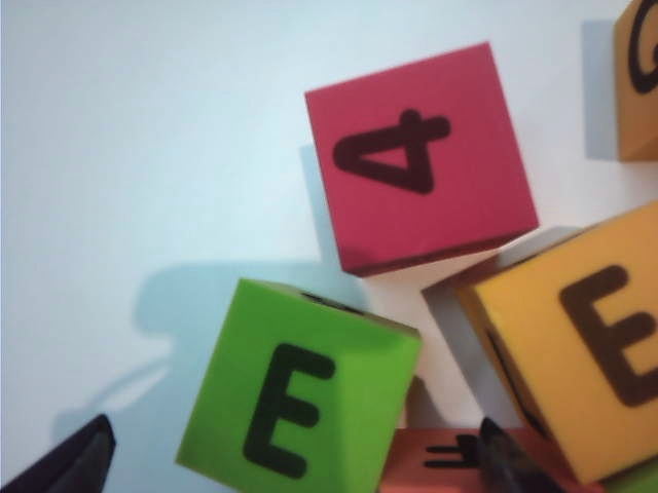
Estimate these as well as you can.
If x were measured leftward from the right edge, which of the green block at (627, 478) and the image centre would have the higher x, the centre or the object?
The centre.

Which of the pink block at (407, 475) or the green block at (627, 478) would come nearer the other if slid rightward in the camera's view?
The pink block.

